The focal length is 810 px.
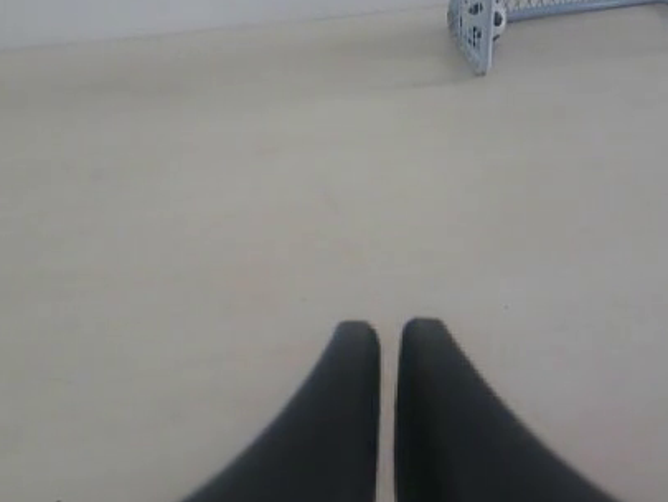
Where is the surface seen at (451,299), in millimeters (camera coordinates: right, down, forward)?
(56, 23, 387)

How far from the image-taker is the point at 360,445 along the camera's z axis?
83mm

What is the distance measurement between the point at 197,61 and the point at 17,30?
145 millimetres

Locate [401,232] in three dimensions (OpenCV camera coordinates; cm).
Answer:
(3.6, -1.0, 43.2)

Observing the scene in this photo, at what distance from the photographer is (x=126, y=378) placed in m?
0.368

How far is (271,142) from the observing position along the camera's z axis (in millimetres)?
517

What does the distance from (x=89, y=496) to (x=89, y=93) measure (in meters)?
0.349

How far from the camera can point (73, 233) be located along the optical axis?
45.7 centimetres

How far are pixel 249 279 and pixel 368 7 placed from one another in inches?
13.34

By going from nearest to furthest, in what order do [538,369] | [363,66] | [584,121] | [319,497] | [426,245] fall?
[319,497], [538,369], [426,245], [584,121], [363,66]

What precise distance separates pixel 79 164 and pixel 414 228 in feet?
0.722

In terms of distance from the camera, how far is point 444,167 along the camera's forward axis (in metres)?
0.476

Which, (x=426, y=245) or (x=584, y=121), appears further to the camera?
(x=584, y=121)

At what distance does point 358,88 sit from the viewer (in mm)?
567

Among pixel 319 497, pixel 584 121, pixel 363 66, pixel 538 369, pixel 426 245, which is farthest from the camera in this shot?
pixel 363 66

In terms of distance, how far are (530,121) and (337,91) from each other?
138 millimetres

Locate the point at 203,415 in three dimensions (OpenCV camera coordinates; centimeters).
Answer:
(-5.4, 6.8, 34.8)

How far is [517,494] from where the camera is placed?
72 millimetres

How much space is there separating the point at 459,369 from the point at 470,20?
0.519 meters

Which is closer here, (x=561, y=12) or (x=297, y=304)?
(x=297, y=304)

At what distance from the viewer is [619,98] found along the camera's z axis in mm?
524

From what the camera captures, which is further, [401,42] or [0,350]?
[401,42]

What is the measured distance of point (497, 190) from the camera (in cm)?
45.4
